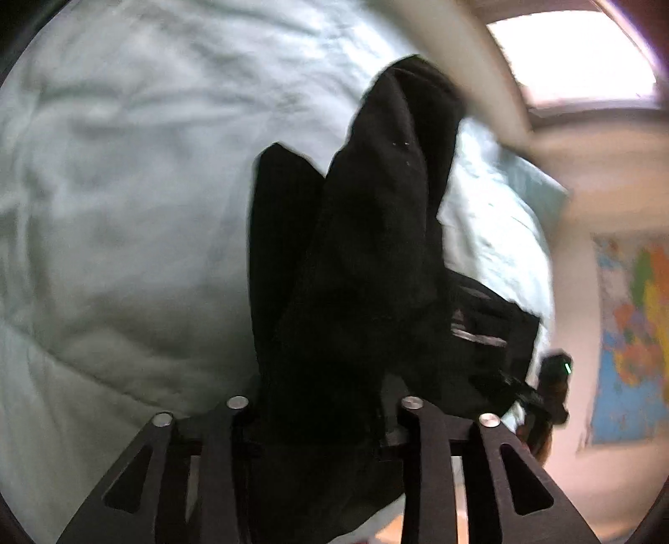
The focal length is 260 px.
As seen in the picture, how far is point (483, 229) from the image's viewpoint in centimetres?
55.6

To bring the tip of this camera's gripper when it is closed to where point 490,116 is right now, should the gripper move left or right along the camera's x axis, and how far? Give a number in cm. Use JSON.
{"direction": "right", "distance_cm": 57.5}

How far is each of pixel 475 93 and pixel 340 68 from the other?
0.732 m

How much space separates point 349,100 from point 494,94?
779mm

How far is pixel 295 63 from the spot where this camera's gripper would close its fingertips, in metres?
0.265

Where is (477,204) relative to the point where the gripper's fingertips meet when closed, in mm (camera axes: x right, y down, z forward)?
(367, -231, 413)

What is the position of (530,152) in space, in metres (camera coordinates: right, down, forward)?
(0.844, -0.550, 0.727)

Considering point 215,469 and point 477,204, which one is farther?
point 477,204

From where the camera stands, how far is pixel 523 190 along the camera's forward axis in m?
0.754

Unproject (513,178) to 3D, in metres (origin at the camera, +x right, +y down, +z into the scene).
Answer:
(0.725, -0.416, 0.765)

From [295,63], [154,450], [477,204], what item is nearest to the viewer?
[154,450]

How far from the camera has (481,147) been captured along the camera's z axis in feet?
2.104

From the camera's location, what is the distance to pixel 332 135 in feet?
0.717

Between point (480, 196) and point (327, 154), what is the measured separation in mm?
557

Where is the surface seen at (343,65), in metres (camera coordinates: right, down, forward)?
(0.019, -0.273, 0.238)

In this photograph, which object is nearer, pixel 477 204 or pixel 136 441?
pixel 136 441

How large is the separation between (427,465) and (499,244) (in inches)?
30.03

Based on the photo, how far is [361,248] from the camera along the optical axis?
0.287 ft

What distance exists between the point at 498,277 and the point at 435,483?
0.706 m

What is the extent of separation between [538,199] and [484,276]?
0.583 m

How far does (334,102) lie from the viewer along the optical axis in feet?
0.733

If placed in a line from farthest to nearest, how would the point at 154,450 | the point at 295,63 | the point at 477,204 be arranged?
the point at 477,204 → the point at 295,63 → the point at 154,450

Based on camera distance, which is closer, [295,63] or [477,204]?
[295,63]

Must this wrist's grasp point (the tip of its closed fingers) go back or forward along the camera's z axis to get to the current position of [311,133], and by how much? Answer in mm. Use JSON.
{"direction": "forward", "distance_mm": 71}

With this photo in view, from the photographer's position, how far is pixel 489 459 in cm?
4.6

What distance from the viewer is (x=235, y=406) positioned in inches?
2.83

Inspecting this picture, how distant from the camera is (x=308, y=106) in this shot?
0.201m
